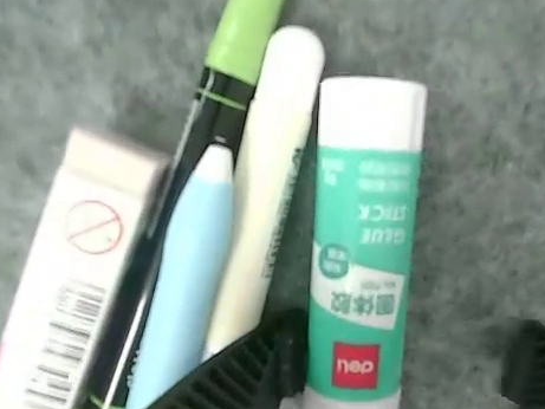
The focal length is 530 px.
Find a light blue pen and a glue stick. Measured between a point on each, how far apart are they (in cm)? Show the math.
Light blue pen: at (182, 279), depth ≈ 10.4 cm
Glue stick: at (361, 316), depth ≈ 10.8 cm
Gap across the image ≈ 3.6 cm
Depth gap = 10.8 − 10.4 = 0.4 cm
Total distance = √(gap across the image² + depth gap²) = √(3.6² + 0.4²) = 3.6 cm
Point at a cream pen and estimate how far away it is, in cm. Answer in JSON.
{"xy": [266, 184], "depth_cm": 10.9}
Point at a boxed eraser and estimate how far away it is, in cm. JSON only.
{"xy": [59, 279], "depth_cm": 10.3}
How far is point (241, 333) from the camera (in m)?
0.113
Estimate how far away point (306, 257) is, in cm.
12.2
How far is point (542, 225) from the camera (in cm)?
12.3
